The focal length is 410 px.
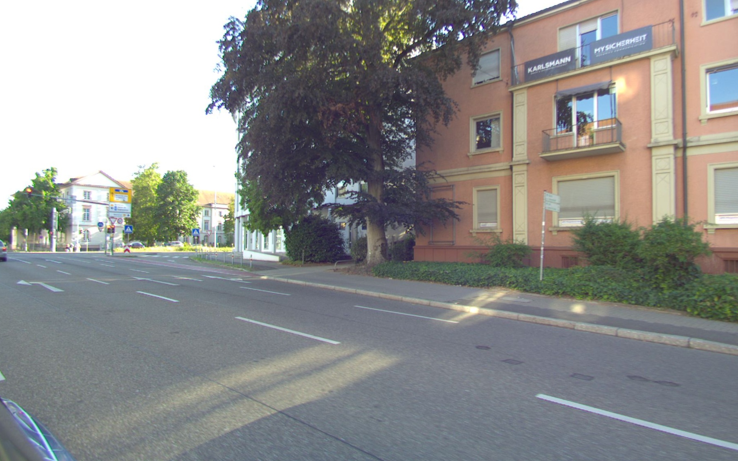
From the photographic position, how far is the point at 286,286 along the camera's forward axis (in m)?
15.9

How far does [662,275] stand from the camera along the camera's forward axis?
10.3 meters

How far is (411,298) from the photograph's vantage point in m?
11.6

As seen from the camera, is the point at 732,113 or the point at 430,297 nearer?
the point at 430,297

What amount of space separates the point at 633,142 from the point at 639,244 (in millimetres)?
4888

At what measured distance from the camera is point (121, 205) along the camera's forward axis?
141ft

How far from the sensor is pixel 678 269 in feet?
33.0

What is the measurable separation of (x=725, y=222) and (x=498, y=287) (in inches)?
321

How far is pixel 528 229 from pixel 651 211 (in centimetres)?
433

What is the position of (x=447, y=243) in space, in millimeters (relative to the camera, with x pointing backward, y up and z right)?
(-20680, -631, 3964)

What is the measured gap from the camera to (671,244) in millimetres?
9675

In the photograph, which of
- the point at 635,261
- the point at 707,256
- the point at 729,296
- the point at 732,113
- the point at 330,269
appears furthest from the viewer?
the point at 330,269

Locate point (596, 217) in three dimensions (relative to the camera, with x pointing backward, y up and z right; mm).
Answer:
(-15894, 488, 8788)

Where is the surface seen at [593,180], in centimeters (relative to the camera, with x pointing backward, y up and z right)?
(-1605, 188, 874)

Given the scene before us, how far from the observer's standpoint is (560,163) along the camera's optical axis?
16675mm

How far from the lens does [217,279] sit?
1815cm

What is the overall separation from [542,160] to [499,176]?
225cm

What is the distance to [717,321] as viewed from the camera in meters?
8.36

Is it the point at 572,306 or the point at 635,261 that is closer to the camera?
the point at 572,306

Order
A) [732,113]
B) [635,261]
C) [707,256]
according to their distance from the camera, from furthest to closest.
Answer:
[732,113] → [635,261] → [707,256]

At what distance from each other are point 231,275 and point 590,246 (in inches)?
663

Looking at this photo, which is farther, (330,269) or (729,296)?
(330,269)

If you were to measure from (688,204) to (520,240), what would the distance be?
5.80 metres
